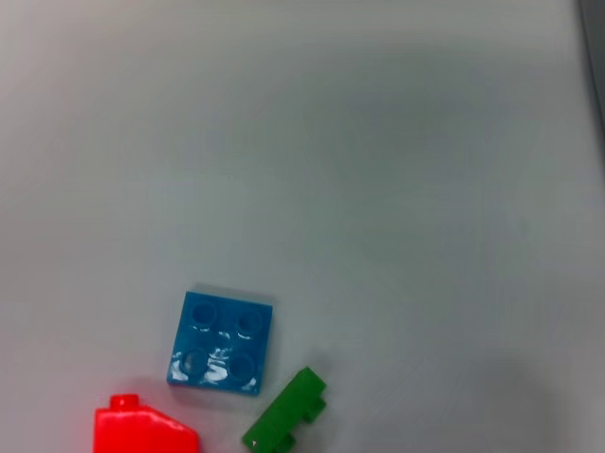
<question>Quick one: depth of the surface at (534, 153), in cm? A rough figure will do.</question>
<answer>Maybe 25 centimetres.</answer>
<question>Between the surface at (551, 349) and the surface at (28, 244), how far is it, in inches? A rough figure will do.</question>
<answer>Straight line: 8 inches.</answer>
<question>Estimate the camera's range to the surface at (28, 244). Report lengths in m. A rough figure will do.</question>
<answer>The depth is 0.21 metres.</answer>
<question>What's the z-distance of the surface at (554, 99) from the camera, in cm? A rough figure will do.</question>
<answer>Maybe 26 centimetres.</answer>
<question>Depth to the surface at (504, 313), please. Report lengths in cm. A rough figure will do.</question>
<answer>Depth: 22 centimetres.</answer>
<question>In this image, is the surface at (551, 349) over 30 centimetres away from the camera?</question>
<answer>nope</answer>
